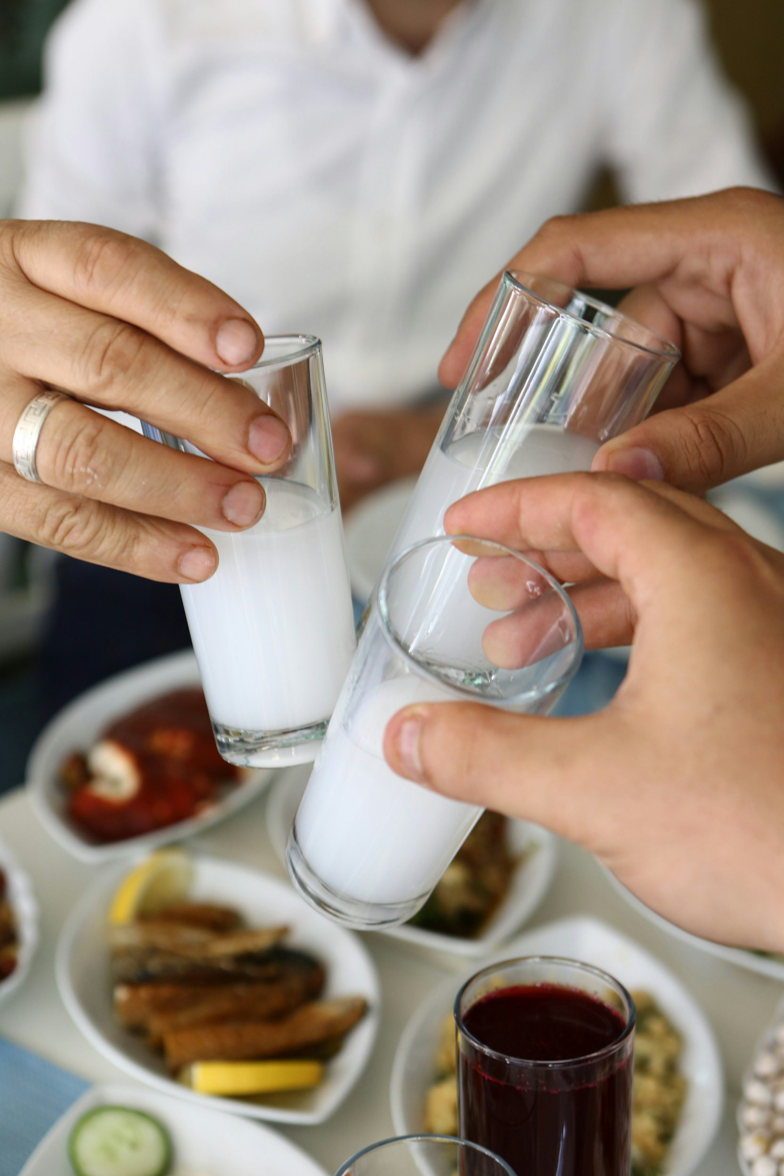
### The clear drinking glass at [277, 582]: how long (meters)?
0.137 meters.

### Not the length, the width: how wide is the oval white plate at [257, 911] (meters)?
Just about 0.137 meters.

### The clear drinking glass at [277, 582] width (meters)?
Roughly 0.053 meters.

